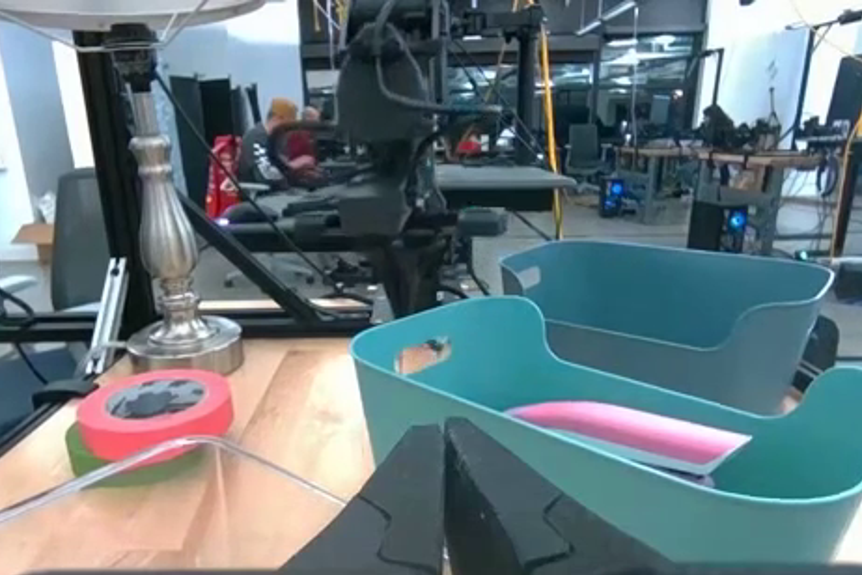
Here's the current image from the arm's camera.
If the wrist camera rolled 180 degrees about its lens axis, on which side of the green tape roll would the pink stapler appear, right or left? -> left
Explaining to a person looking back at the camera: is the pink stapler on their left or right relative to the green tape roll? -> left
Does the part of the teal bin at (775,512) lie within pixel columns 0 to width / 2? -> no
